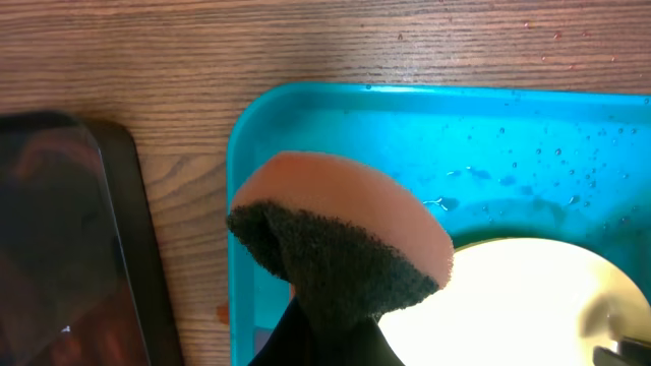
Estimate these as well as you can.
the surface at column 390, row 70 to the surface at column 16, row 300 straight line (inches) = 12.5
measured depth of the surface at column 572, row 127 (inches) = 8.0
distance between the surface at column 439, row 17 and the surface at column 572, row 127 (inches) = 4.2
